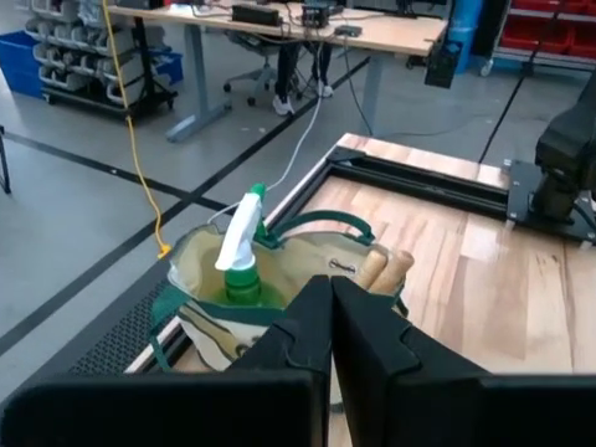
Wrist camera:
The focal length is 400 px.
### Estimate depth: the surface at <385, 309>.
Somewhere near 0.08 m.

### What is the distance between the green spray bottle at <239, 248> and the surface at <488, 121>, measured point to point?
Best guess: 3.24 m.

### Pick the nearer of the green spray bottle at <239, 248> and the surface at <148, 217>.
That's the green spray bottle at <239, 248>.

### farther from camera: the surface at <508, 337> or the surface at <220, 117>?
That would be the surface at <220, 117>.

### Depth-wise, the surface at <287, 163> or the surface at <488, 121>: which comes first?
The surface at <287, 163>, by the look of it.

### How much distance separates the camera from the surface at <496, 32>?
Maybe 3.78 m.

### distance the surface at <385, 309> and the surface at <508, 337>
About 0.46 m apart.

